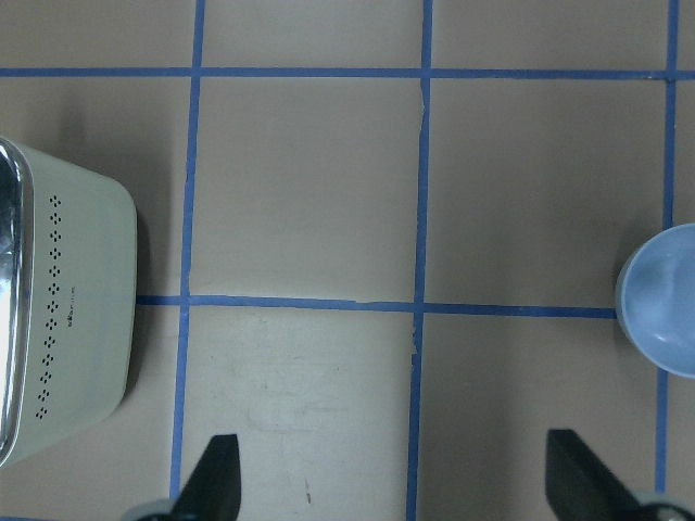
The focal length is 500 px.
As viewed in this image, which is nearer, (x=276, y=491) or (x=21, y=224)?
(x=21, y=224)

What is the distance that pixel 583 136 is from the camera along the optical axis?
19.84 inches

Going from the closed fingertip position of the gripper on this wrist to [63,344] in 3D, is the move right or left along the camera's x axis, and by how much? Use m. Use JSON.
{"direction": "left", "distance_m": 0.244}

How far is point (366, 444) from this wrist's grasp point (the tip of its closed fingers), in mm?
367

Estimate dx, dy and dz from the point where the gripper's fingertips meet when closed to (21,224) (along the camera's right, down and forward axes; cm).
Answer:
(-25.1, -8.5, 20.4)

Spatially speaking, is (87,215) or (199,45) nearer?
(87,215)

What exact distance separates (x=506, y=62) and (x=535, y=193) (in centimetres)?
13.7

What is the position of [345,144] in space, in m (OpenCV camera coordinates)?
(-0.005, -0.121, 0.517)

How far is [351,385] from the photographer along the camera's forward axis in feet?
1.667

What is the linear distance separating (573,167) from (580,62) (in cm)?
10.7

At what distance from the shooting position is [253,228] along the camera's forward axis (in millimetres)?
520

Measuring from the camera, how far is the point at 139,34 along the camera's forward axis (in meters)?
0.534

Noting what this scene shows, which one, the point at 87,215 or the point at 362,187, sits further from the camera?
the point at 362,187

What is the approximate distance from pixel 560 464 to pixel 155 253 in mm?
472

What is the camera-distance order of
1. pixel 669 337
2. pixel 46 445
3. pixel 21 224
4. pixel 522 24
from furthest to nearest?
pixel 522 24 > pixel 669 337 > pixel 46 445 > pixel 21 224

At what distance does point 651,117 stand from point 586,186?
0.093 m

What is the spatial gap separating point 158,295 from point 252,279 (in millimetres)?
100

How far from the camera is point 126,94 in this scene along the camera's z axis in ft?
1.747

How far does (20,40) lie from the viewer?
0.542 m

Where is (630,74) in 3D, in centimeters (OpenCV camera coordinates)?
(28.1, -18.9, 50.3)

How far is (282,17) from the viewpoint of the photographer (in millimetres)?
526

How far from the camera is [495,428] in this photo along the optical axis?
19.65 inches

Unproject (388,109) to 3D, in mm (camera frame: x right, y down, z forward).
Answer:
(39, -157, 516)

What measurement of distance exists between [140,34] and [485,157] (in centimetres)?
38.6

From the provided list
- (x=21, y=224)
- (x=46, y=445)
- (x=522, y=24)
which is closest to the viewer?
(x=21, y=224)

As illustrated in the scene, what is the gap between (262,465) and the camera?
510mm

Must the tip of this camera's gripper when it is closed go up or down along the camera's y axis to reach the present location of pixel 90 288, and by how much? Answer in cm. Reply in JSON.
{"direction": "up", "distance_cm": 3.5}
